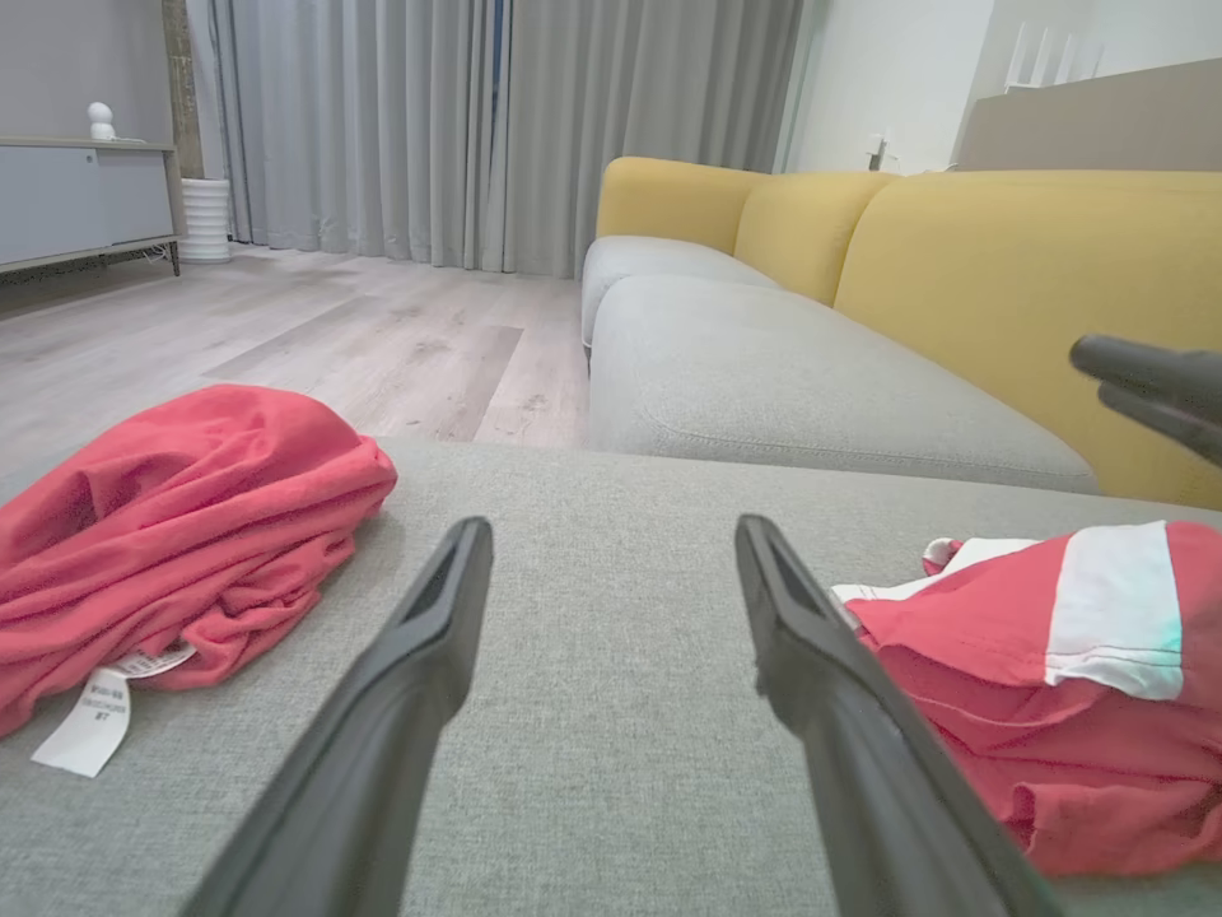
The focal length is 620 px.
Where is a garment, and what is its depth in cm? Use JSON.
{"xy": [1076, 651], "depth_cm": 21.3}
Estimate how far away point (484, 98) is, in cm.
323.4
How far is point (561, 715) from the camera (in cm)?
22.9
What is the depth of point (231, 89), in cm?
314.5
